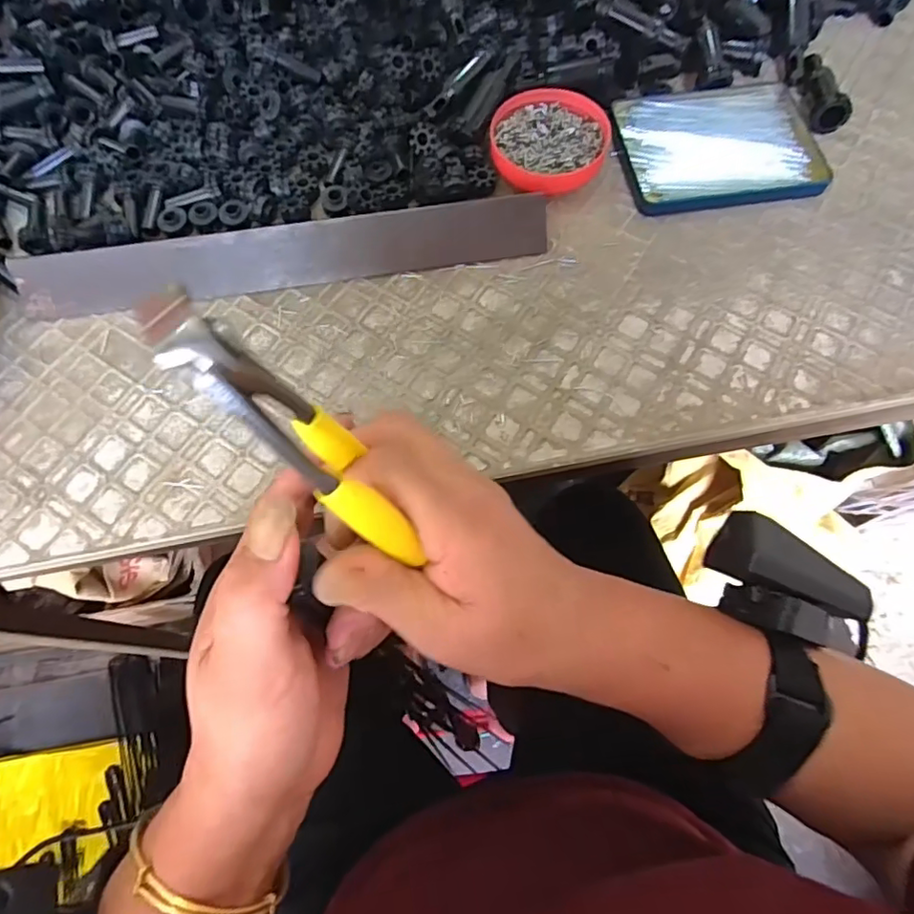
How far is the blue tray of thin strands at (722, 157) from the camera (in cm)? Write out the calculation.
Edges: (622, 165), (816, 141)
Actual size ≈ 13.4 cm
Size in the image = √((816 - 622)² + (165 - 141)²) = 195 px
Focal length ≈ 570 px
Depth = focal length · actual size / size in the image = 570 · 13.4 / 195 = 39.2 cm
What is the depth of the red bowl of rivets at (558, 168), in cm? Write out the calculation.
Edges: (488, 137), (611, 137)
Actual size ≈ 8.3 cm
Size in the image = 611 - 488 = 123 px
Depth = focal length · actual size / size in the image = 570 · 8.3 / 123 = 38.5 cm
